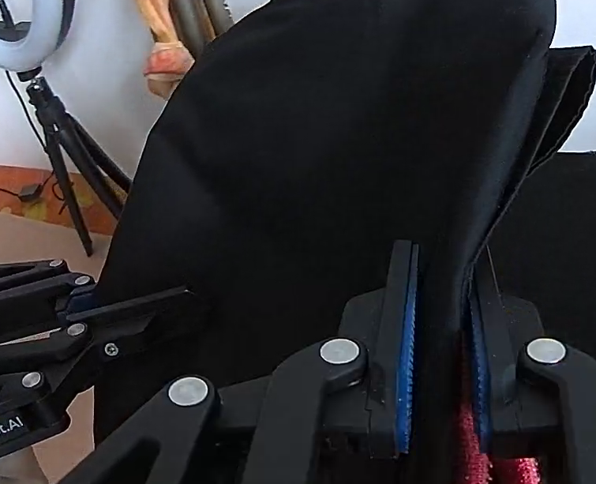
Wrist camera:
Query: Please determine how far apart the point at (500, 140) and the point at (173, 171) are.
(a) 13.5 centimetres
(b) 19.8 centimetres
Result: a
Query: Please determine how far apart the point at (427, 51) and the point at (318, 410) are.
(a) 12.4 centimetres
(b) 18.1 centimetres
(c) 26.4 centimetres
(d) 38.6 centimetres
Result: a
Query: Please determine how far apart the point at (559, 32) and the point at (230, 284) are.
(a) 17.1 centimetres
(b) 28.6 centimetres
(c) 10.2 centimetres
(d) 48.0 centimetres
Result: b
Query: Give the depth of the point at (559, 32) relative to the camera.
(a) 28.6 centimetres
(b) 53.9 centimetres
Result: a
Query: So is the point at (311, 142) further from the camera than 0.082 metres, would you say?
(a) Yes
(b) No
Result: a
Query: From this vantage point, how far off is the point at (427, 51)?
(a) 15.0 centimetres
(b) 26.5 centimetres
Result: a
